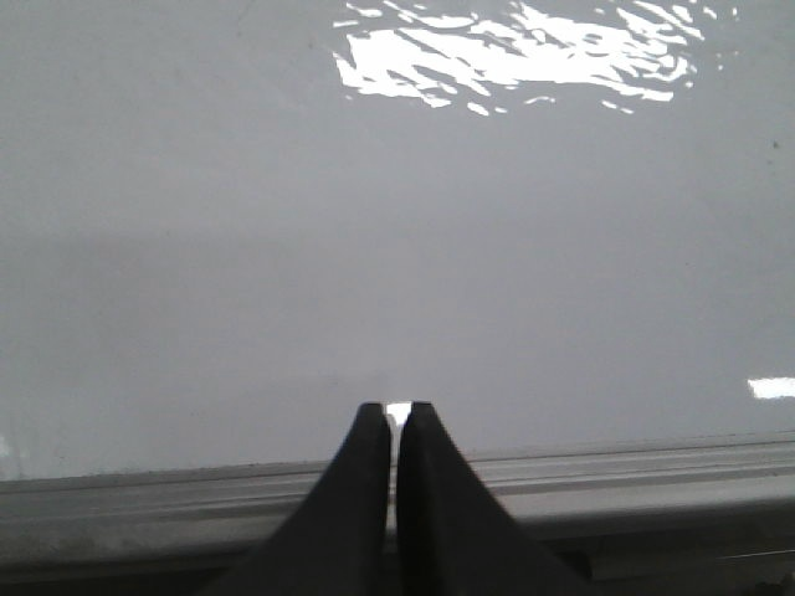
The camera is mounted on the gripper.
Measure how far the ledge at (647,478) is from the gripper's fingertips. 7.5cm
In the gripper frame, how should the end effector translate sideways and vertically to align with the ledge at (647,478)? 6.3cm right and 3.0cm down
